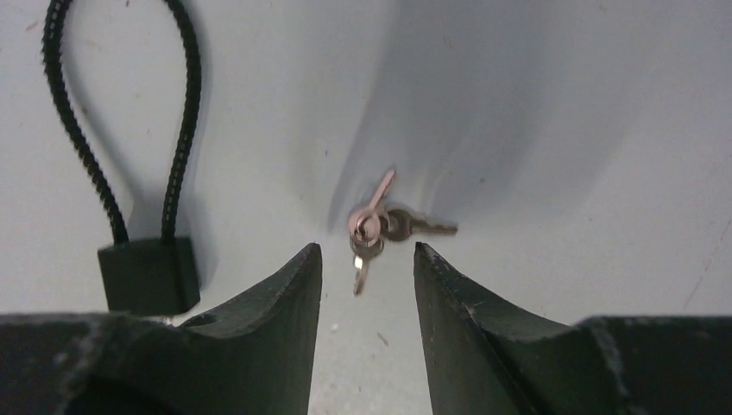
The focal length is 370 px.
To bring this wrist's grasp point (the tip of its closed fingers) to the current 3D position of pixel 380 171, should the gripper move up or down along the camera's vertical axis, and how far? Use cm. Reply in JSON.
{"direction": "up", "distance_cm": 3.2}

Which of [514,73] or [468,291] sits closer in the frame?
[468,291]

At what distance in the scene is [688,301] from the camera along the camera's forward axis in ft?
0.514

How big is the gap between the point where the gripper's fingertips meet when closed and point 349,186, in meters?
0.028

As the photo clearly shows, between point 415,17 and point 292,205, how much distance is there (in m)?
0.088

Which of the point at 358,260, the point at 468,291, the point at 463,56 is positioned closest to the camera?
the point at 468,291

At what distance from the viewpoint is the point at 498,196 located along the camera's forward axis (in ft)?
0.495

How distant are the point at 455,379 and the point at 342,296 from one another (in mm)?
93

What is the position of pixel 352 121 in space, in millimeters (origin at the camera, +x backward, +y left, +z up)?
(-147, 6, 35)

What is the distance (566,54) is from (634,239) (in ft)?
0.264

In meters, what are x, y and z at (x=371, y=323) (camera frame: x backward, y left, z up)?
(-0.168, -0.001, -0.052)

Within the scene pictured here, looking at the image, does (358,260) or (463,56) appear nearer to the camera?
(463,56)

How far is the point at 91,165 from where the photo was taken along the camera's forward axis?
150 millimetres

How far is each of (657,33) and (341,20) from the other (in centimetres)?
11.5

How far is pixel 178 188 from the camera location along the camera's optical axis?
0.498 feet

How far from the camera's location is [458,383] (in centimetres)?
7.5

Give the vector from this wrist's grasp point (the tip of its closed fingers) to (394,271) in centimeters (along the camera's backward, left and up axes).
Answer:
(-1.2, -1.2, -1.0)

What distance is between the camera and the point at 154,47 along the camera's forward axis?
0.145 m

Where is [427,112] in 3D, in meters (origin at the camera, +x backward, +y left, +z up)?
(-0.145, -0.023, 0.037)

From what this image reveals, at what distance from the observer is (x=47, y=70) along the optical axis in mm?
143

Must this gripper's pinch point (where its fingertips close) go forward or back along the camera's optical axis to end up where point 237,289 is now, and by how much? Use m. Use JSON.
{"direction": "forward", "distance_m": 0.019}

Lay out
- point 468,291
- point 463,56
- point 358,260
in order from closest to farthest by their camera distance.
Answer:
1. point 468,291
2. point 463,56
3. point 358,260

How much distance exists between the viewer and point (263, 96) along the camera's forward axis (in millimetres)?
147

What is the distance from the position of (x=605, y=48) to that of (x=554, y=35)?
20 millimetres

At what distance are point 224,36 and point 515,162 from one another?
12.4 centimetres

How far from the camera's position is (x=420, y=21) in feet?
0.449
